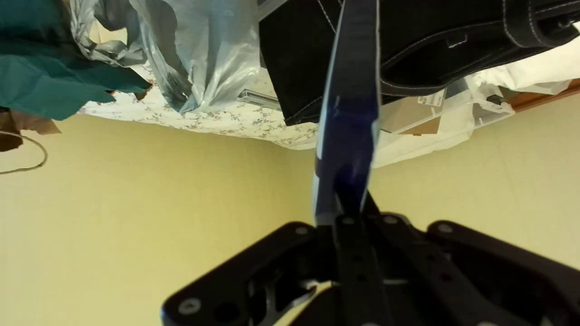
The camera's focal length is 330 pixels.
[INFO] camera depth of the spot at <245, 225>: 145.2 centimetres
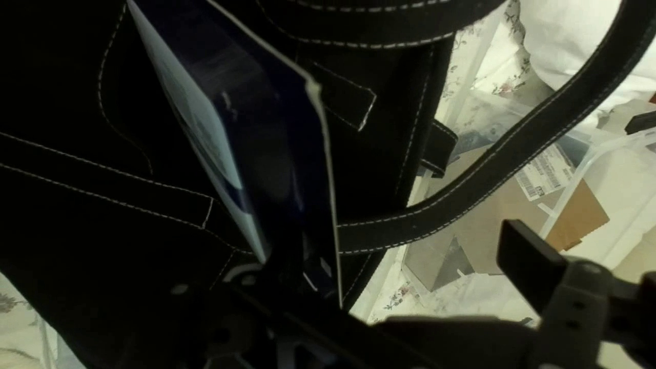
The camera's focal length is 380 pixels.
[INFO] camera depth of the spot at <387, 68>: 20.5 centimetres
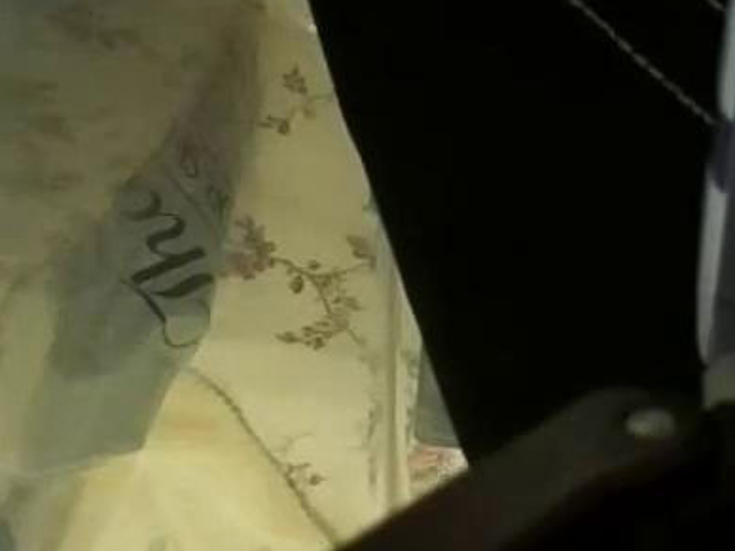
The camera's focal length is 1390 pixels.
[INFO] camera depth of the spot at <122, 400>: 45.4 centimetres
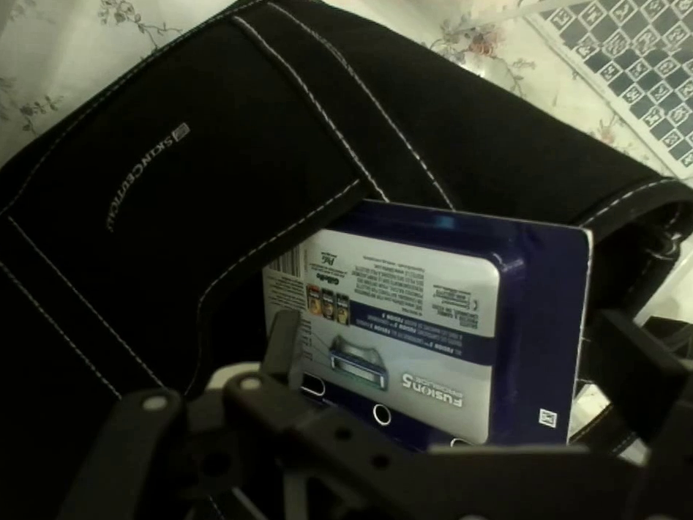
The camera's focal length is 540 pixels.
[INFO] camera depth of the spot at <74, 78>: 41.0 centimetres
